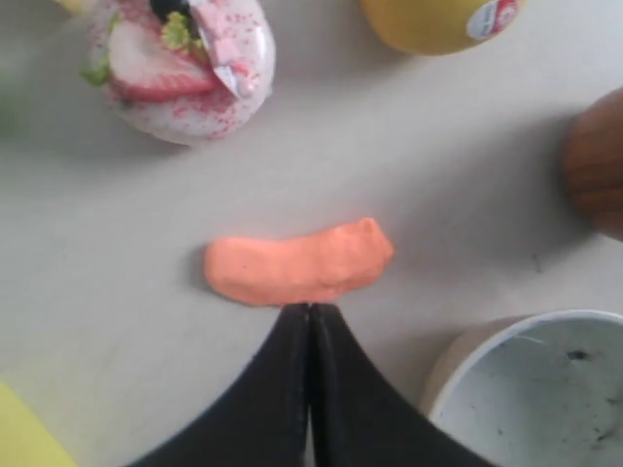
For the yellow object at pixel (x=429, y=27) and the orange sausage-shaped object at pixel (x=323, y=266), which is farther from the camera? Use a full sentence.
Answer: Comparing the yellow object at pixel (x=429, y=27) with the orange sausage-shaped object at pixel (x=323, y=266), the object at greater depth is the orange sausage-shaped object.
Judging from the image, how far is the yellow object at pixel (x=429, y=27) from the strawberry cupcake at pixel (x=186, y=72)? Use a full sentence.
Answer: A string stretched from the yellow object at pixel (x=429, y=27) to the strawberry cupcake at pixel (x=186, y=72) would measure 9.2 centimeters.
